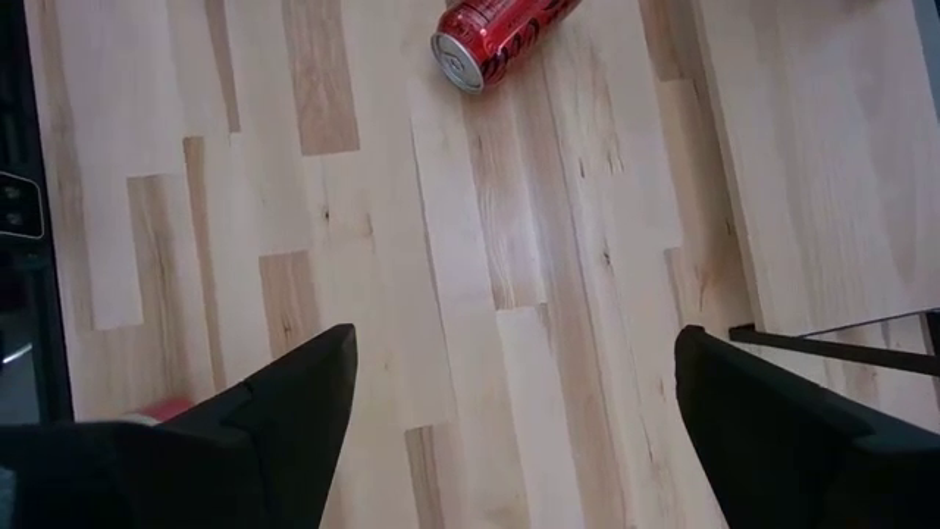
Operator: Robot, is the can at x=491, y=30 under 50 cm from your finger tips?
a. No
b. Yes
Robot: b
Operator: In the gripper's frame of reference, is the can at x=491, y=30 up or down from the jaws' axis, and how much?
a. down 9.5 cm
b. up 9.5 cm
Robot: b
